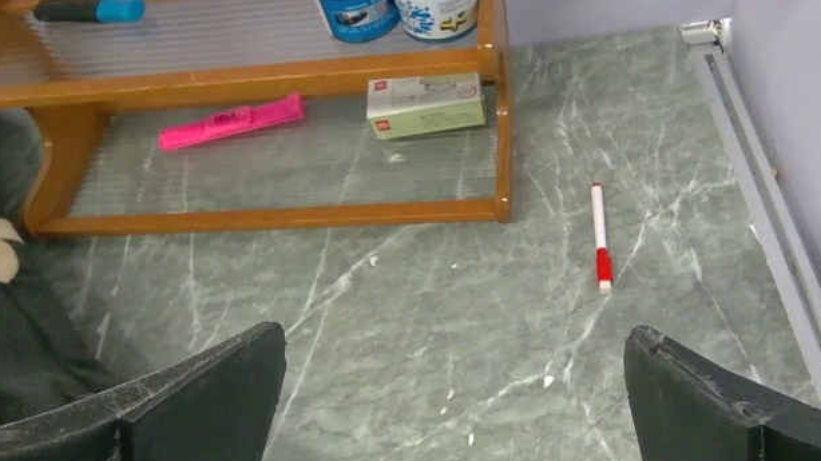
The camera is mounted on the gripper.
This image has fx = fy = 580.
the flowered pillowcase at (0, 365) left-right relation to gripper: left
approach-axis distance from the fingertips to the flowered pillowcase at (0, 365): 11 cm
